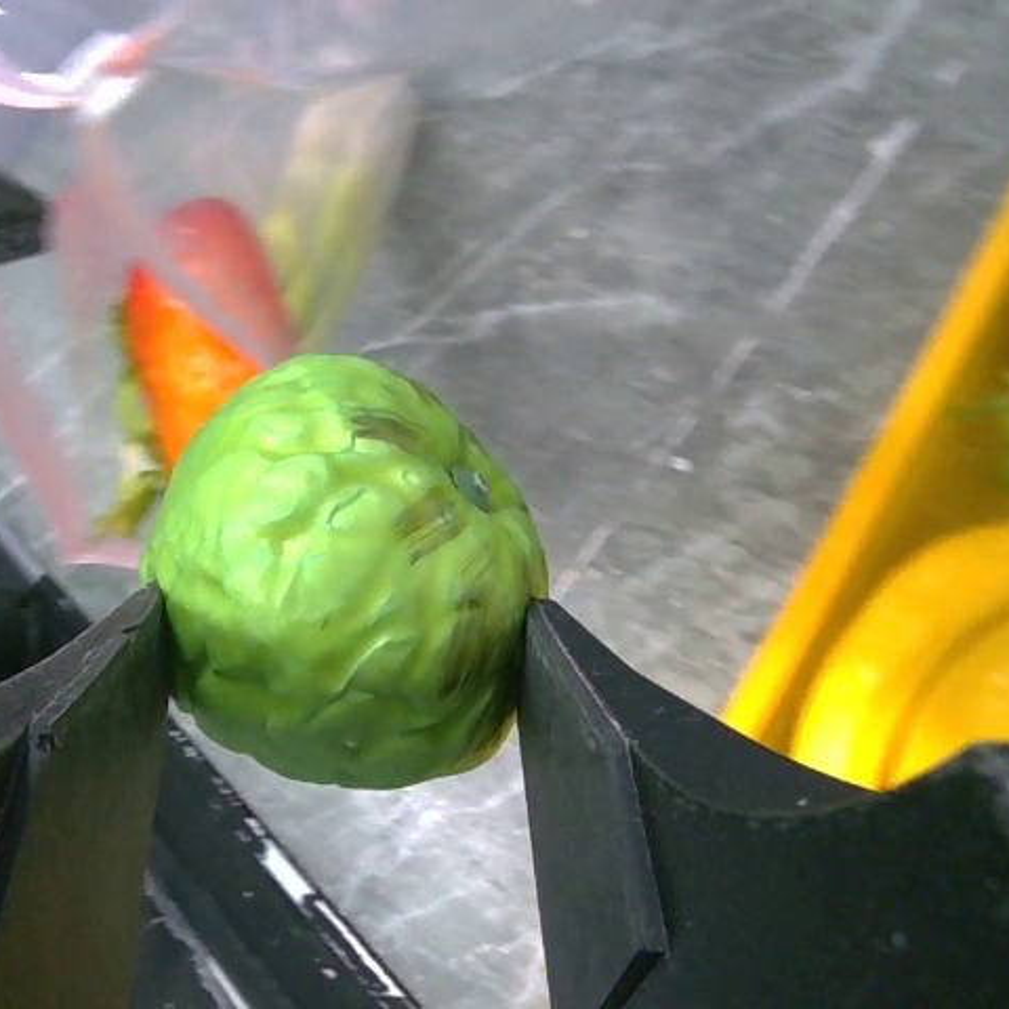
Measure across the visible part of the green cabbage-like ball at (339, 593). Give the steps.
True size ~ 6.5 cm
Endpoints: (290, 776), (399, 375)
Size in the image = sqrt((399 - 290)**2 + (776 - 375)**2) = 416 px
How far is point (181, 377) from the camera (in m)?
0.28
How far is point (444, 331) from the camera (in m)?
0.46
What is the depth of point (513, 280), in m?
0.45
